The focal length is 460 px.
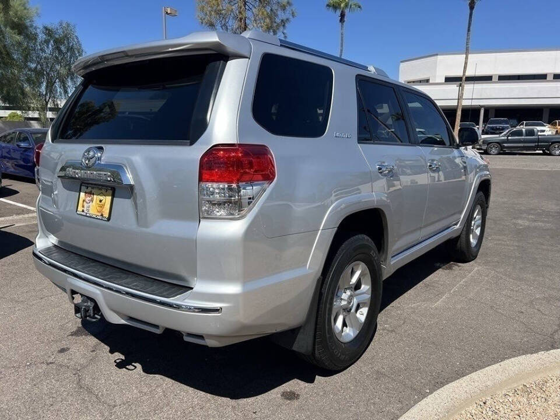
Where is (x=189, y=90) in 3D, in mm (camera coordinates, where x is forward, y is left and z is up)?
(2457, 487, 647)

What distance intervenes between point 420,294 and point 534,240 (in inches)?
133

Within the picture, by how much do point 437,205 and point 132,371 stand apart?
2.99m

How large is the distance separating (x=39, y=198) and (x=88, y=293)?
41.8 inches

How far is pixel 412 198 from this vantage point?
3711 mm

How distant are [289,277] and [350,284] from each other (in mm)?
752

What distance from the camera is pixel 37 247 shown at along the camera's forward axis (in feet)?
10.5

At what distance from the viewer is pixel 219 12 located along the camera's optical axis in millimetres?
19547

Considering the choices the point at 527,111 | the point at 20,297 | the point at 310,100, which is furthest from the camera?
the point at 527,111

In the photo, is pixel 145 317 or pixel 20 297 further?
pixel 20 297

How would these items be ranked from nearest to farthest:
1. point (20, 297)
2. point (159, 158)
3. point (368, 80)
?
point (159, 158)
point (368, 80)
point (20, 297)

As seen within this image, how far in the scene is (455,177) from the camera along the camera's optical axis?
4.70m

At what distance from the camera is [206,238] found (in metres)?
2.21

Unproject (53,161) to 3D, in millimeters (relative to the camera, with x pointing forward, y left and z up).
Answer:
(2988, 1484, 320)

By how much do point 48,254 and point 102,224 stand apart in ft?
2.34

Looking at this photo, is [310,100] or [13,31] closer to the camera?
[310,100]

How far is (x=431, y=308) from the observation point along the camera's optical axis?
13.7ft

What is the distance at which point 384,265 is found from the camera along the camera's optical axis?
344 cm

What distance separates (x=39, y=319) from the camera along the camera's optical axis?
3.80 metres

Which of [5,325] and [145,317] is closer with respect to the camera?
[145,317]

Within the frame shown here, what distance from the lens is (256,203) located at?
2.24 m

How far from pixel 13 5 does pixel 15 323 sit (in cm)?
2813

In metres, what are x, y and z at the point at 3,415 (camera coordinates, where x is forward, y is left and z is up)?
(2.57, 1.56, -1.16)
